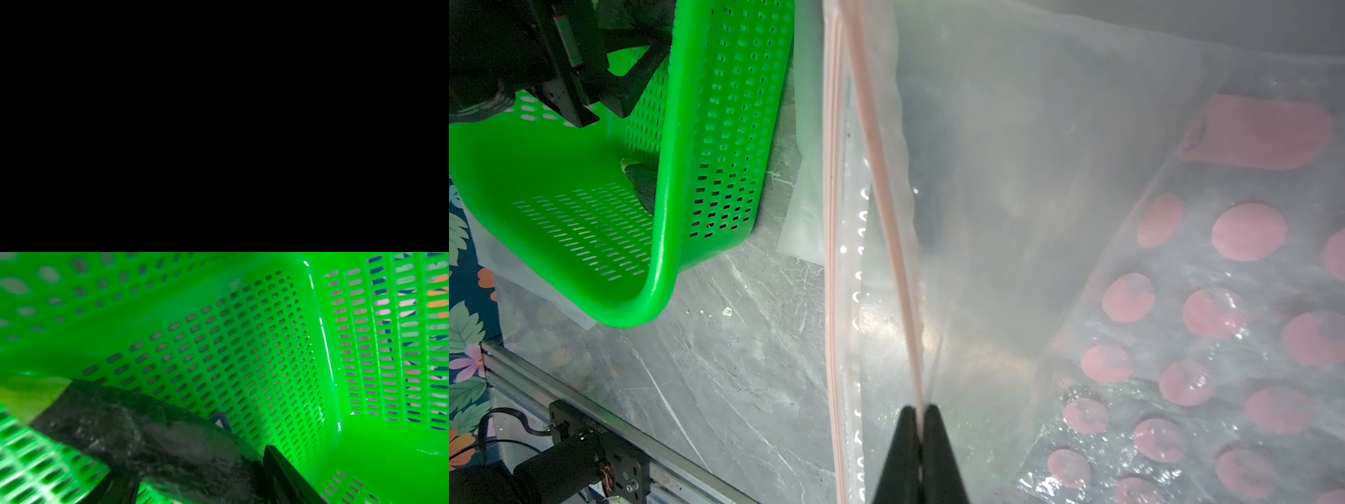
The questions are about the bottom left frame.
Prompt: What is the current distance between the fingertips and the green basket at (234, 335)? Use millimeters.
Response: approx. 72 millimeters

